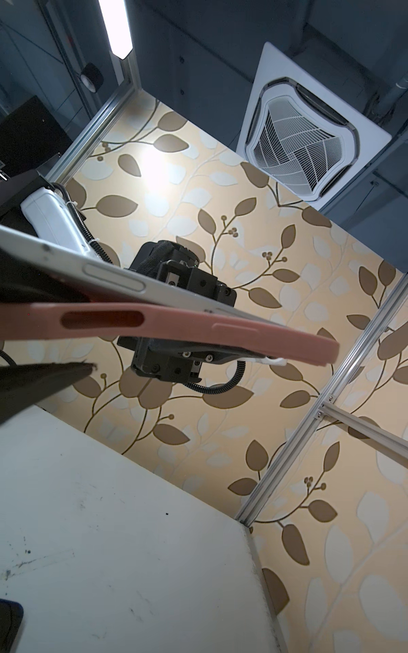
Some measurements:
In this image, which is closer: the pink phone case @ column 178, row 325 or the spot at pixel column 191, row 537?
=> the pink phone case @ column 178, row 325
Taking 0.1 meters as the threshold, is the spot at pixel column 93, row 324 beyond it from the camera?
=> no
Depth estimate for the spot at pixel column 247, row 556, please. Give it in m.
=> 0.560 meters
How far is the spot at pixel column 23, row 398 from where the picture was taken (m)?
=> 0.061 meters
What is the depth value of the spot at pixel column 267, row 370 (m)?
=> 0.748 meters
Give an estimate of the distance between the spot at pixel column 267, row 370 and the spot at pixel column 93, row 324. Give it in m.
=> 0.719 meters
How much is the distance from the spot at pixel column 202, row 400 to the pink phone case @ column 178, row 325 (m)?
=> 0.684 meters
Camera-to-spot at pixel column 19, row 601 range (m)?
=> 0.271 meters
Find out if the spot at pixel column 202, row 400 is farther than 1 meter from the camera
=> no
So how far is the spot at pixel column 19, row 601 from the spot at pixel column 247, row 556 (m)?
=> 0.473 meters
